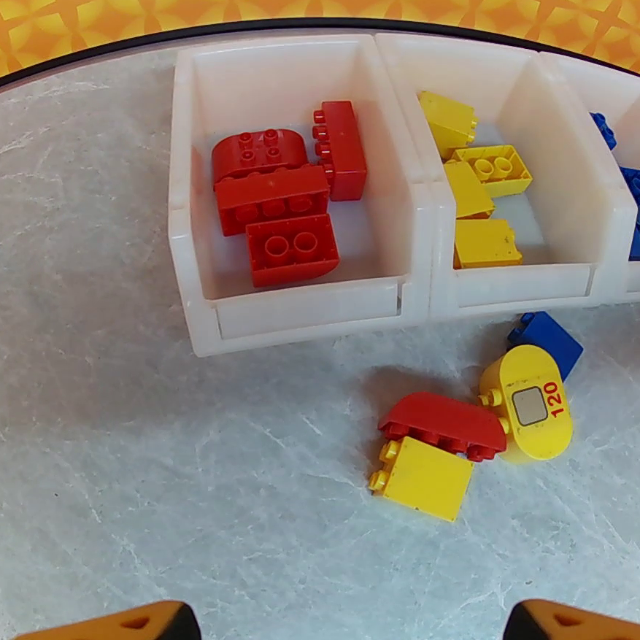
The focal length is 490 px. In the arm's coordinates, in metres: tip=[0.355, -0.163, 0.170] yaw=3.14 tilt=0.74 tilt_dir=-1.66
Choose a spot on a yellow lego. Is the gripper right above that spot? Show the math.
Yellow lego: at (425, 477)
Going straight down, the gripper lands at: (288, 545)
Error right in the image ~ 0.064 m
Error up in the image ~ 0.034 m
Image right, in the arm's axes = (cos(yaw), sin(yaw)) = (cos(3.14), sin(3.14)) = (-1.000, 0.002)
Image up, in the arm's axes = (-sin(yaw), cos(yaw)) = (-0.002, -1.000)
Move = error right * image right + error up * image up = 0.064 * (-1.000, 0.002) + 0.034 * (-0.002, -1.000) = (-0.064, -0.034) m
Goal = tip + move = (0.355, -0.163) + (-0.064, -0.034) = (0.291, -0.197) m
Length of the move = sqrt((-0.064)**2 + (-0.034)**2) = 0.072 m
Lined up (within 0.02 m)? 0.072 >= 0.02, so no
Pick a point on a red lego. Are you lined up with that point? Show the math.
Red lego: at (340, 153)
Going straight down, the gripper lands at: (288, 545)
Error right in the image ~ 0.024 m
Error up in the image ~ 0.218 m
Image right, in the arm's axes = (cos(yaw), sin(yaw)) = (cos(3.14), sin(3.14)) = (-1.000, 0.002)
Image up, in the arm's axes = (-sin(yaw), cos(yaw)) = (-0.002, -1.000)
Move = error right * image right + error up * image up = 0.024 * (-1.000, 0.002) + 0.218 * (-0.002, -1.000) = (-0.024, -0.218) m
Goal = tip + move = (0.355, -0.163) + (-0.024, -0.218) = (0.331, -0.381) m
Length of the move = sqrt((-0.024)**2 + (-0.218)**2) = 0.219 m
Lined up (within 0.02 m)? 0.219 >= 0.02, so no
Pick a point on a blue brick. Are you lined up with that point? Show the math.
Blue brick: at (538, 330)
Going straight down, the gripper lands at: (288, 545)
Error right in the image ~ 0.144 m
Error up in the image ~ 0.118 m
Image right, in the arm's axes = (cos(yaw), sin(yaw)) = (cos(3.14), sin(3.14)) = (-1.000, 0.002)
Image up, in the arm's axes = (-sin(yaw), cos(yaw)) = (-0.002, -1.000)
Move = error right * image right + error up * image up = 0.144 * (-1.000, 0.002) + 0.118 * (-0.002, -1.000) = (-0.144, -0.118) m
Goal = tip + move = (0.355, -0.163) + (-0.144, -0.118) = (0.211, -0.281) m
Length of the move = sqrt((-0.144)**2 + (-0.118)**2) = 0.186 m
Lined up (within 0.02 m)? 0.186 >= 0.02, so no
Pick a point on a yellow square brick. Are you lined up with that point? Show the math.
Yellow square brick: at (483, 241)
Going straight down, the gripper lands at: (288, 545)
Error right in the image ~ 0.105 m
Error up in the image ~ 0.162 m
Image right, in the arm's axes = (cos(yaw), sin(yaw)) = (cos(3.14), sin(3.14)) = (-1.000, 0.002)
Image up, in the arm's axes = (-sin(yaw), cos(yaw)) = (-0.002, -1.000)
Move = error right * image right + error up * image up = 0.105 * (-1.000, 0.002) + 0.162 * (-0.002, -1.000) = (-0.105, -0.162) m
Goal = tip + move = (0.355, -0.163) + (-0.105, -0.162) = (0.250, -0.325) m
Length of the move = sqrt((-0.105)**2 + (-0.162)**2) = 0.193 m
Lined up (within 0.02 m)? 0.193 >= 0.02, so no
